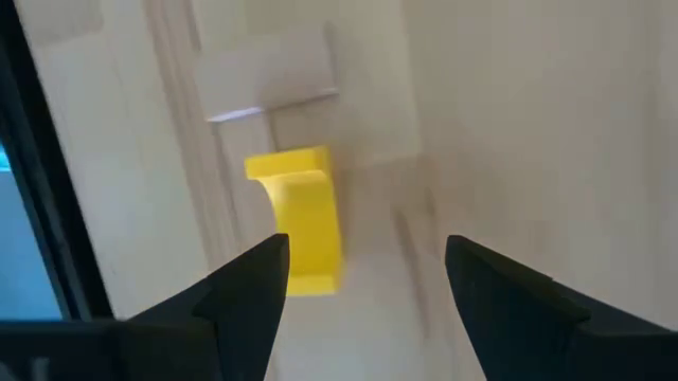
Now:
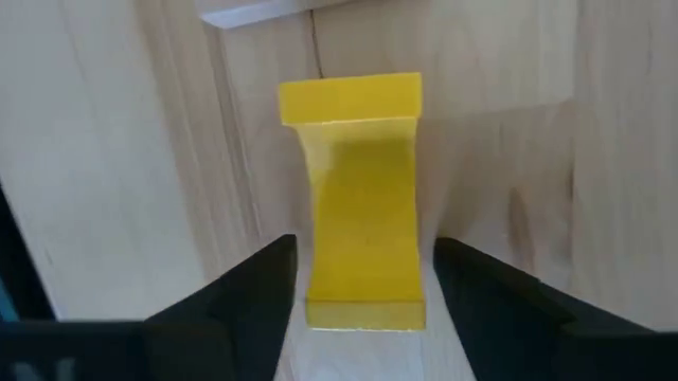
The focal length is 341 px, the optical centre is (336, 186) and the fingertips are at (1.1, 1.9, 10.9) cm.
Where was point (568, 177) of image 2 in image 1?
[428, 201]
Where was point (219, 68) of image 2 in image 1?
[218, 142]
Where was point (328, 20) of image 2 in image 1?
[279, 114]
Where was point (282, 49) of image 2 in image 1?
[254, 130]
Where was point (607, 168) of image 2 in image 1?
[450, 195]
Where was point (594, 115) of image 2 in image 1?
[437, 164]
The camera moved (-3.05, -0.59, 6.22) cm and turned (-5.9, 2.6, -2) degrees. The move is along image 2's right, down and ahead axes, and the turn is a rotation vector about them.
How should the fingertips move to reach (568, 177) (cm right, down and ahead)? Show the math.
Same point in image 1: (428, 201)
Lens distortion: small
Corrected for the turn = (428, 201) rotated by (5.9, -2.6, 2) degrees = (412, 169)
Parallax in x = 412 - 568 = -156 px
Pixels from centre = 412 - 336 = 76 px
Depth = (focal length * move right - pixels from centre * move ahead) / parallax = (341 * (-3.05) - 76 * 6.22) / (-156) = (-1040.05 - 472.72) / (-156) = -1512.77 / (-156) = 9.7 cm
Right of the camera = (x - centre x) * depth / focal length = (568 - 336) * 9.7 / 341 = 6.6 cm
Down from the camera = (y - centre y) * depth / focal length = (177 - 186) * 9.7 / 341 = -0.3 cm
Offset = (right, down, depth) - fingertips = (6.6, -0.3, 9.7) - (1.1, 1.9, 10.9) = (5.5, -2.2, -1.2) cm
Between the fingers? no
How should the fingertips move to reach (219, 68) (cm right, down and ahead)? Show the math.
Same point in image 1: (218, 142)
Lens distortion: small
Corrected for the turn = (218, 142) rotated by (5.9, -2.6, 2) degrees = (200, 100)
Parallax in y = 100 - 68 = 32 px
Pixels from centre = 100 - 186 = -86 px
Depth = (focal length * move down - pixels from centre * move ahead) / parallax = (341 * (-0.59) - (-86) * 6.22) / 32 = (-201.19 - (-534.92)) / 32 = 333.73 / 32 = 10.4 cm
Right of the camera = (x - centre x) * depth / focal length = (219 - 336) * 10.4 / 341 = -3.6 cm
Down from the camera = (y - centre y) * depth / focal length = (68 - 186) * 10.4 / 341 = -3.6 cm
Offset = (right, down, depth) - fingertips = (-3.6, -3.6, 10.4) - (1.1, 1.9, 10.9) = (-4.7, -5.5, -0.5) cm
Between the fingers? no
